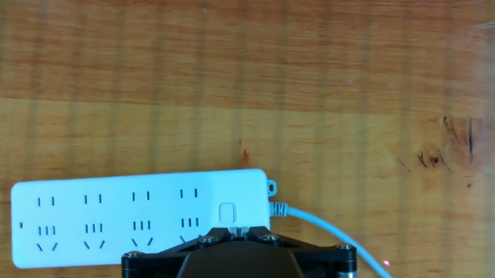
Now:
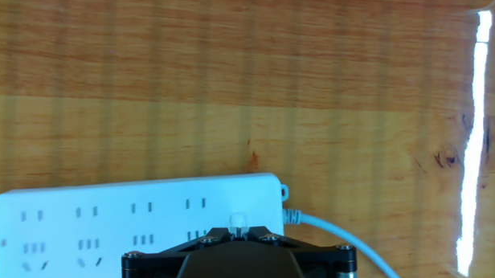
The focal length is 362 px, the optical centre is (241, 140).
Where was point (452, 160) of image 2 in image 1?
[436, 160]
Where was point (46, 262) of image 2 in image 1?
[56, 243]
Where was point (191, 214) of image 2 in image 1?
[185, 202]
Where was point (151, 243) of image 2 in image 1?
[149, 229]
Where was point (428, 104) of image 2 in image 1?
[409, 107]
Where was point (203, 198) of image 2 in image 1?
[196, 189]
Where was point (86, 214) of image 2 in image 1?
[92, 201]
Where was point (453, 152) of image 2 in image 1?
[436, 152]
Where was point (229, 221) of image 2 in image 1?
[218, 211]
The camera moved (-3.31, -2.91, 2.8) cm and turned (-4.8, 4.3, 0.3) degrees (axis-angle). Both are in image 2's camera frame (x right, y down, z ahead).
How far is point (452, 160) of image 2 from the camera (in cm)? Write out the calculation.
Match in image 1: (436, 160)
Lens distortion: small
With the camera's turn undone = (436, 160) rotated by (4.8, -4.3, -0.3) degrees = (402, 129)
Disparity in x = 402 - 452 = -50 px
Pixels from centre = 402 - 241 = 161 px
Depth = (focal length · move right - pixels from centre · move ahead) / disparity = (362 · (-3.31) - 161 · 2.8) / (-50) = (-1198.22 - 450.8) / (-50) = -1649.02 / (-50) = 33.0 cm
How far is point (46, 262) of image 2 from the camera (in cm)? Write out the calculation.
Match in image 1: (56, 243)
Lens distortion: small
With the camera's turn undone = (56, 243) rotated by (4.8, -4.3, -0.3) degrees = (25, 216)
Disparity in y = 216 - 262 = -46 px
Pixels from centre = 216 - 140 = 76 px
Depth = (focal length · move down - pixels from centre · move ahead) / disparity = (362 · (-2.91) - 76 · 2.8) / (-46) = (-1053.42 - 212.8) / (-46) = -1266.22 / (-46) = 27.5 cm
